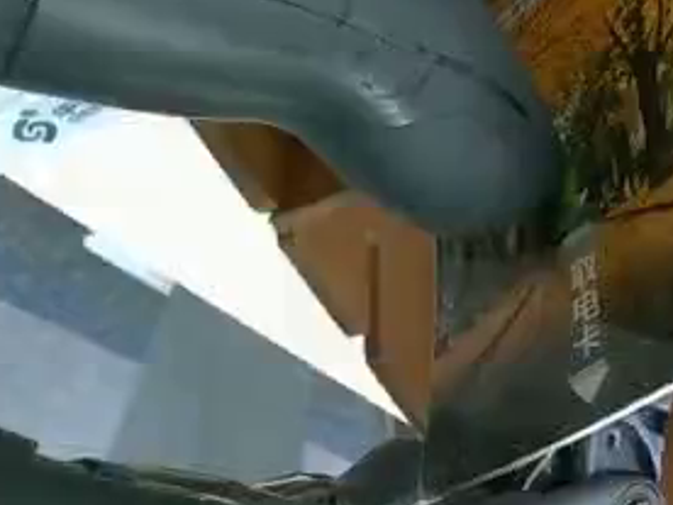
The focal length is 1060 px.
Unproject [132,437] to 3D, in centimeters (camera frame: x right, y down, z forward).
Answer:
(-25.0, 23.6, 139.8)

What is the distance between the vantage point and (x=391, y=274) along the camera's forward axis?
18.5 centimetres

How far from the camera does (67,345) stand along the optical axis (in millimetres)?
2021

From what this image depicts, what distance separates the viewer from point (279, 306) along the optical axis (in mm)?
358

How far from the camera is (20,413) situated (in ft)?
6.892

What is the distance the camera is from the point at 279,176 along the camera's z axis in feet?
0.542

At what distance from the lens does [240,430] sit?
4.544 feet

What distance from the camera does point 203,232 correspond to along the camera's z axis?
12.86 inches

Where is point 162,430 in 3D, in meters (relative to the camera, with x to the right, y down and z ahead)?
(-0.211, 0.224, 1.376)

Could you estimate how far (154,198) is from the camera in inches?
12.37

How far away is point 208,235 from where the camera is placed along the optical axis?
32.8cm

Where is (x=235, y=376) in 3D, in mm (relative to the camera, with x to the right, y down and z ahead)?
(-125, 163, 1415)
